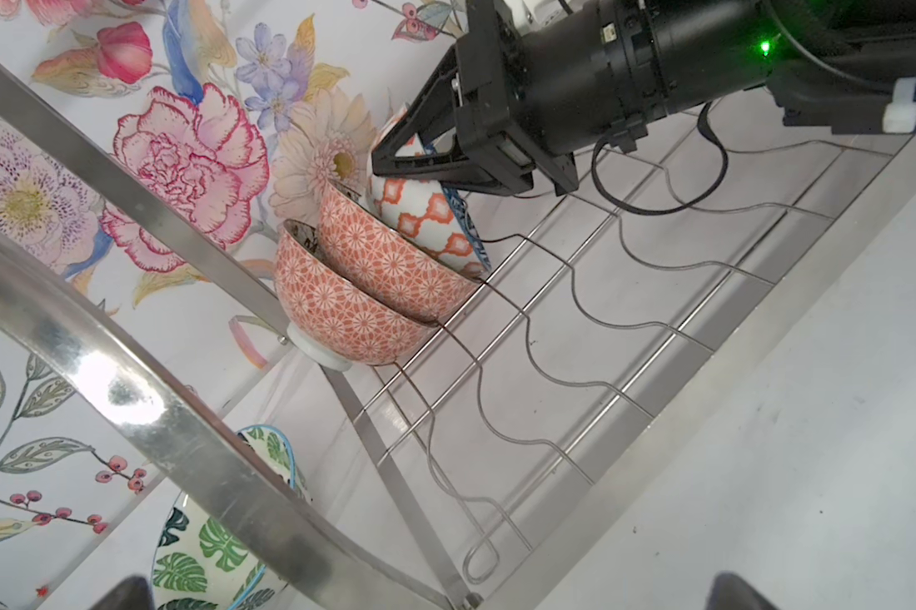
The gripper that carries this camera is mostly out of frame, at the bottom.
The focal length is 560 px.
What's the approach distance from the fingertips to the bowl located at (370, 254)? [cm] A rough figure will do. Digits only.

23

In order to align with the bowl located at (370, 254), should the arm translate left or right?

left

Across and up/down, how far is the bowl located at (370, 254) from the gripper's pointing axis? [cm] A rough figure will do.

left: 3 and down: 4

